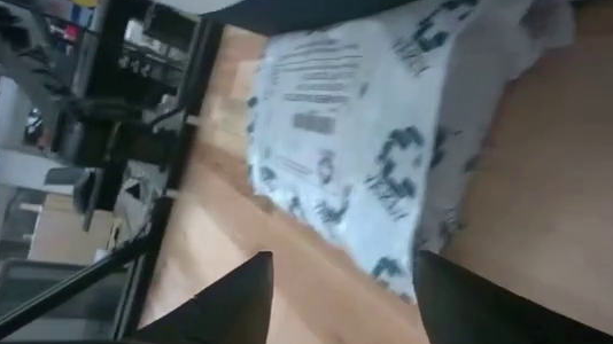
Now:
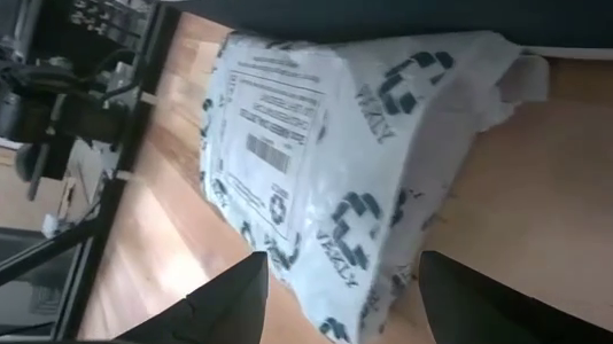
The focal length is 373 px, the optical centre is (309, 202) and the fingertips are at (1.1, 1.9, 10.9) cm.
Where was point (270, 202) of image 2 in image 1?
[318, 166]
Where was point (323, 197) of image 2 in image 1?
[368, 144]
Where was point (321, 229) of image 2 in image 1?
[369, 173]
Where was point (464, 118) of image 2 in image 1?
[495, 57]
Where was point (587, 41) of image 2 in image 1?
out of view
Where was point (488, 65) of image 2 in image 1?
[511, 1]
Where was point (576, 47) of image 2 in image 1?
out of view
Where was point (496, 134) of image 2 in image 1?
[527, 82]
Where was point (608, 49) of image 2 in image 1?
out of view
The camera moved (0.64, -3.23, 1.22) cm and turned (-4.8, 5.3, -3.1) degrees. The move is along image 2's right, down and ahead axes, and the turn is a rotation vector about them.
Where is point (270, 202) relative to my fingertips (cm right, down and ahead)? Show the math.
In image 1: (318, 166)
Lens distortion: small
With the camera's turn undone = (318, 166) rotated by (4.8, -5.3, 3.1) degrees = (286, 134)
Shift in y = 134 − 202 = -68 px
Pixels from centre = 134 − 202 = -68 px
Depth = (focal length × move down − pixels from centre × move ahead) / shift = (373 × (-3.23) − (-68) × 1.22) / (-68) = (-1204.79 − (-82.96)) / (-68) = -1121.83 / (-68) = 16.5 cm
Right of the camera = (x − centre x) × depth / focal length = (270 − 309) × 16.5 / 373 = -1.7 cm
Down from the camera = (y − centre y) × depth / focal length = (202 − 202) × 16.5 / 373 = 0.0 cm
From the fingertips = (right, down, depth) − fingertips = (-1.7, 0.0, 16.5) − (1.1, 1.9, 10.9) = (-2.8, -1.9, 5.6) cm
Between the fingers? no
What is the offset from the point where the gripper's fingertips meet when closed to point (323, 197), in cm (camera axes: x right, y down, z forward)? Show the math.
In image 1: (368, 144)
Lens distortion: small
With the camera's turn undone = (368, 144) rotated by (4.8, -5.3, 3.1) degrees = (338, 115)
Shift in y = 115 − 197 = -82 px
Pixels from centre = 115 − 202 = -87 px
Depth = (focal length × move down − pixels from centre × move ahead) / shift = (373 × (-3.23) − (-87) × 1.22) / (-82) = (-1204.79 − (-106.14)) / (-82) = -1098.65 / (-82) = 13.4 cm
Right of the camera = (x − centre x) × depth / focal length = (323 − 309) × 13.4 / 373 = 0.5 cm
Down from the camera = (y − centre y) × depth / focal length = (197 − 202) × 13.4 / 373 = -0.2 cm
From the fingertips = (right, down, depth) − fingertips = (0.5, -0.2, 13.4) − (1.1, 1.9, 10.9) = (-0.6, -2.1, 2.5) cm
Between the fingers? no
